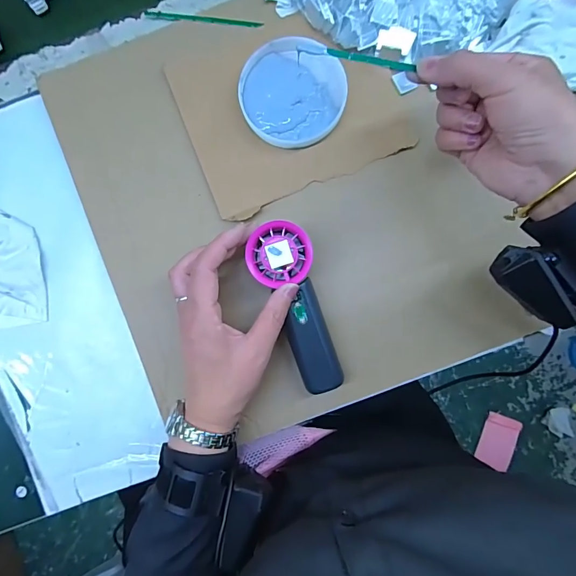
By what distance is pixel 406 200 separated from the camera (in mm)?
377

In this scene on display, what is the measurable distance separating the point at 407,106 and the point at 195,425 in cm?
35.0

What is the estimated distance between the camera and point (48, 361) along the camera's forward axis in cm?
39.6

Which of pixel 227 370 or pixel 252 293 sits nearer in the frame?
pixel 227 370

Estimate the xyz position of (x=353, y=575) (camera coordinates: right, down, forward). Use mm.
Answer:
(33, 144, 198)

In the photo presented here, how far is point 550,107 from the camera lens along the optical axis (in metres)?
0.246

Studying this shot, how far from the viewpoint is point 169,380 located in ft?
1.274

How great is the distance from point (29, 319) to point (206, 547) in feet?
0.901

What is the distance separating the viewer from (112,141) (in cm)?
38.7

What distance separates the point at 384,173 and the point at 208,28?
0.228 m

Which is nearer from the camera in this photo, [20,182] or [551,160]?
[551,160]

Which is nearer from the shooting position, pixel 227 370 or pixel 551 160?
pixel 551 160

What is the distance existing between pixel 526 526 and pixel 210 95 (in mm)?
412

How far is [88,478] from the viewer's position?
15.33 inches

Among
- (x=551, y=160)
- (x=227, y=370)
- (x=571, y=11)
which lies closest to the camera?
(x=551, y=160)

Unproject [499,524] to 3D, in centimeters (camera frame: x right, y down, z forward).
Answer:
(10.2, 11.4, 19.0)

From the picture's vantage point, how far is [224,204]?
38.4cm

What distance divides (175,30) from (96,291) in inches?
10.68

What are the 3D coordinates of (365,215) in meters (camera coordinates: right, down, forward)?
(0.076, -0.071, 0.384)

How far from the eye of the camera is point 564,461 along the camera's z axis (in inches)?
41.50

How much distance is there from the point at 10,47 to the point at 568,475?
1430 millimetres

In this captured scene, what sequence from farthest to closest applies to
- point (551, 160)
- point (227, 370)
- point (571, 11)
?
point (571, 11) → point (227, 370) → point (551, 160)

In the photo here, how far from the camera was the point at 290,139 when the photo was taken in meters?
0.382
